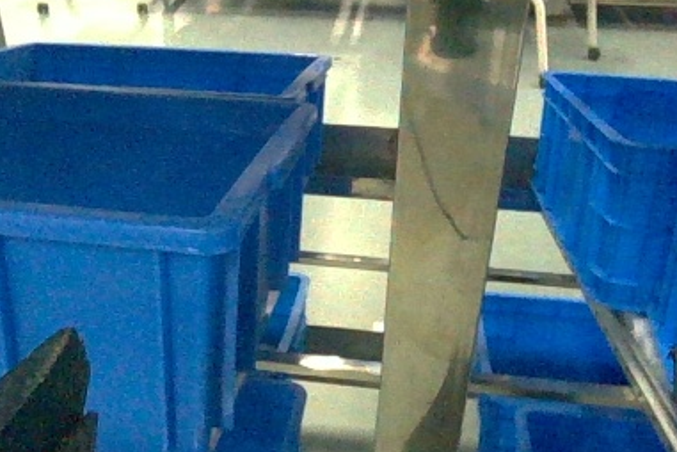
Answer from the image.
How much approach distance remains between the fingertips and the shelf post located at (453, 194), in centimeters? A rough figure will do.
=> 15
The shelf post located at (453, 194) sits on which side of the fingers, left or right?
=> right
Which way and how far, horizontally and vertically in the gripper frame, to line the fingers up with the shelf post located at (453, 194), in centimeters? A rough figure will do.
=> 4 to the right, 6 down
